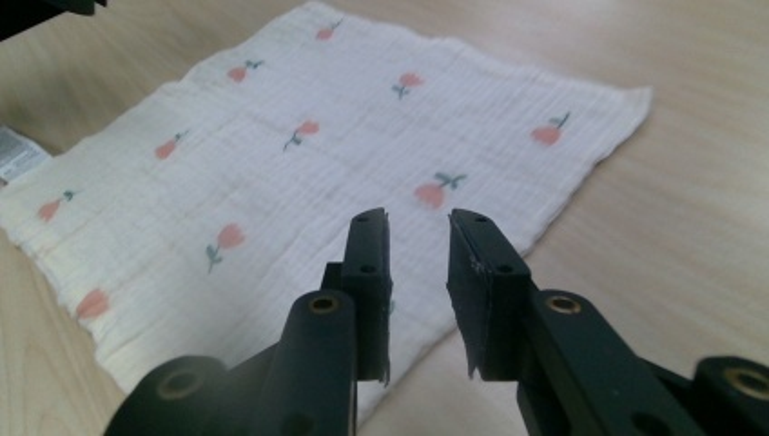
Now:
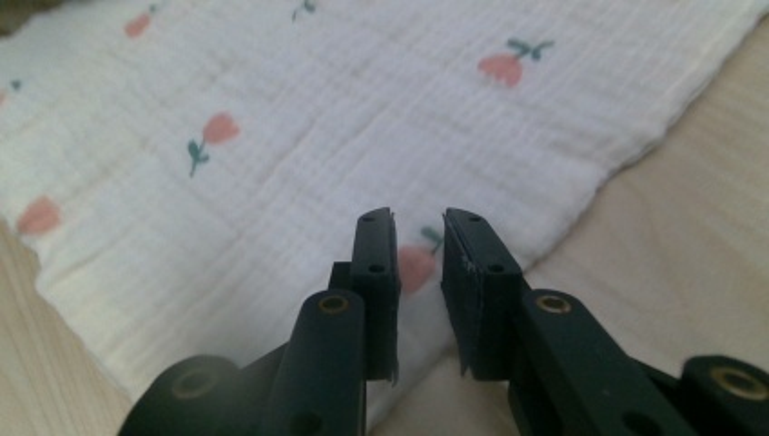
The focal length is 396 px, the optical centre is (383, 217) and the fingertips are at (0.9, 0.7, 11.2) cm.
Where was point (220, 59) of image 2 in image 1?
[230, 180]
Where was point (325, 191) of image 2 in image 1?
[306, 284]
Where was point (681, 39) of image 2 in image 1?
[546, 178]
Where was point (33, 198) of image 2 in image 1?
[89, 290]
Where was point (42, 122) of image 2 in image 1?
[92, 227]
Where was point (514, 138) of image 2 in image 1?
[435, 248]
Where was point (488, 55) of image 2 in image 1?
[421, 184]
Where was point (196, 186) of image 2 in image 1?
[213, 280]
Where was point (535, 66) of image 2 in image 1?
[453, 193]
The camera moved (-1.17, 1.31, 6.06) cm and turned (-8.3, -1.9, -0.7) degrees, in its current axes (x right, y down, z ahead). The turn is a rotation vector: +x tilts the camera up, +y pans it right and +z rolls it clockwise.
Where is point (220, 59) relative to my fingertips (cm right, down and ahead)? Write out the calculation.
In image 1: (230, 180)
Lens distortion: small
Corrected for the turn = (230, 180) rotated by (8.3, 1.9, 0.7) degrees = (242, 120)
Parallax in y = 120 − 59 = 61 px
Pixels from centre = 120 − 217 = -97 px
Depth = (focal length × move down − pixels from centre × move ahead) / parallax = (396 × 1.31 − (-97) × 6.06) / 61 = (518.76 − (-587.82)) / 61 = 1106.58 / 61 = 18.1 cm
Right of the camera = (x − centre x) × depth / focal length = (220 − 383) × 18.1 / 396 = -7.5 cm
Down from the camera = (y − centre y) × depth / focal length = (59 − 217) × 18.1 / 396 = -7.2 cm
Offset = (right, down, depth) − fingertips = (-7.5, -7.2, 18.1) − (0.9, 0.7, 11.2) = (-8.4, -7.9, 6.9) cm
Would the fingertips close on that exact spot? no
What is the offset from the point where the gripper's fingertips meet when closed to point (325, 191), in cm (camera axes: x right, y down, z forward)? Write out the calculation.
In image 1: (306, 284)
Lens distortion: small
Corrected for the turn = (306, 284) rotated by (8.3, 1.9, 0.7) degrees = (320, 225)
Parallax in y = 225 − 191 = 34 px
Pixels from centre = 225 − 217 = 8 px
Depth = (focal length × move down − pixels from centre × move ahead) / parallax = (396 × 1.31 − 8 × 6.06) / 34 = (518.76 − 48.48) / 34 = 470.28 / 34 = 13.8 cm
Right of the camera = (x − centre x) × depth / focal length = (325 − 383) × 13.8 / 396 = -2.0 cm
Down from the camera = (y − centre y) × depth / focal length = (191 − 217) × 13.8 / 396 = -0.9 cm
Offset = (right, down, depth) − fingertips = (-2.0, -0.9, 13.8) − (0.9, 0.7, 11.2) = (-2.9, -1.6, 2.6) cm
Would the fingertips close on that exact spot? no
